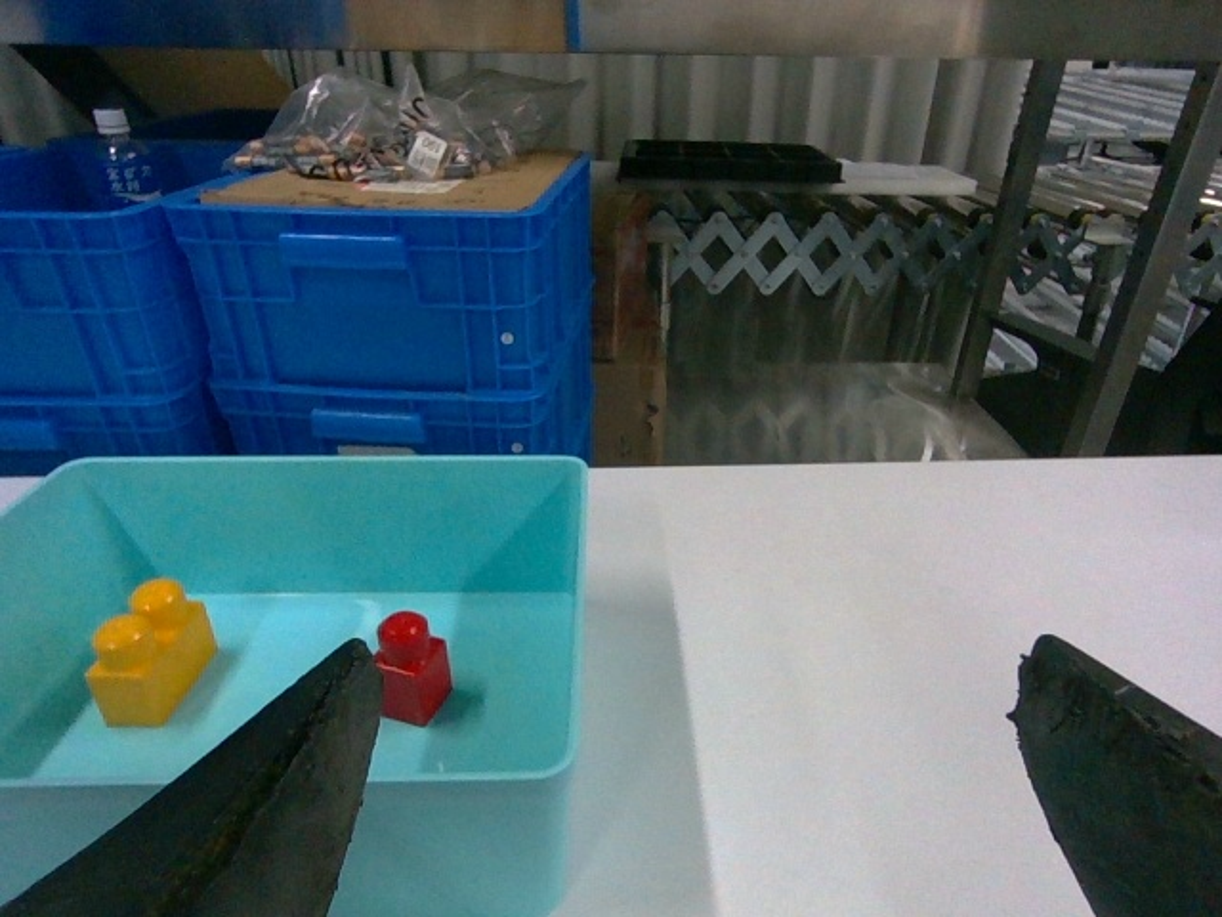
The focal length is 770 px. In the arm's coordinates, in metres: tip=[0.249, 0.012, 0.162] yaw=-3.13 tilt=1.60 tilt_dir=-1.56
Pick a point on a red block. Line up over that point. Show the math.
Red block: pixel (411, 665)
Spot straight below the gripper: below the picture
Gap right in the picture ≈ -0.118 m
Gap up in the picture ≈ 0.218 m
Picture right, in the arm's axes = (cos(yaw), sin(yaw)) = (cos(-3.13), sin(-3.13)) = (-1.000, -0.012)
Picture up, in the arm's axes = (-sin(yaw), cos(yaw)) = (0.012, -1.000)
Move = gap right · picture right + gap up · picture up = -0.118 · (-1.000, -0.012) + 0.218 · (0.012, -1.000) = (0.121, -0.217) m
Target = tip + move = (0.249, 0.012) + (0.121, -0.217) = (0.370, -0.205) m
Distance to move = √(0.121² + (-0.217)²) = 0.248 m
Lined up already (within 0.02 m)? 0.248 ≥ 0.02, so no
